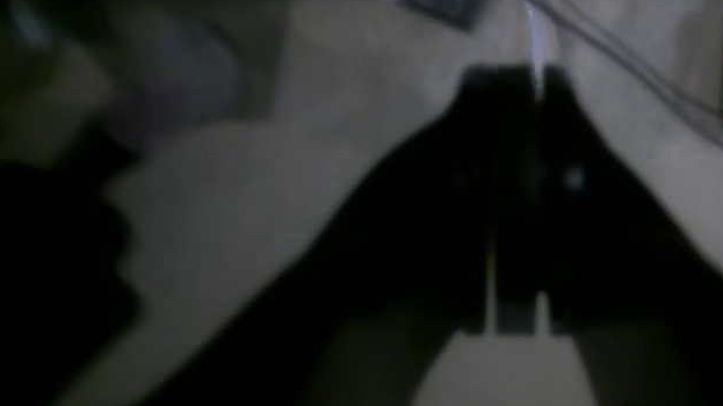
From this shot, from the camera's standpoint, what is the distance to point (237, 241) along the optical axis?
2.720ft

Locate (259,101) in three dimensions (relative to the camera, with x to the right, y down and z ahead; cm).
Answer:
(-10.5, -11.1, 71.2)

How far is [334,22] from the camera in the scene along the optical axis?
0.655 meters

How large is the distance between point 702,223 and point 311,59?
491 millimetres

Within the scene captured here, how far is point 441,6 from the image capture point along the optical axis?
2.005 ft

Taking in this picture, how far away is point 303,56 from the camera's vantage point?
2.246ft

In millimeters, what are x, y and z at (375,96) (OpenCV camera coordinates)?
(17, -115, 688)

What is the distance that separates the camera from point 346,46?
0.669 m

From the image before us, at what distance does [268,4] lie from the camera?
0.644 metres

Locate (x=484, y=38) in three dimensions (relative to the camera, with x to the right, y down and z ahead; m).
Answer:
(0.123, -0.166, 0.620)

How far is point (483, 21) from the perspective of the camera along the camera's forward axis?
2.003 ft

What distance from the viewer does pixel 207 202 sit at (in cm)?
81.0

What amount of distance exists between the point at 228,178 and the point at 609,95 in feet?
1.462

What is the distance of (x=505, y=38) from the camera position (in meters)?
0.613
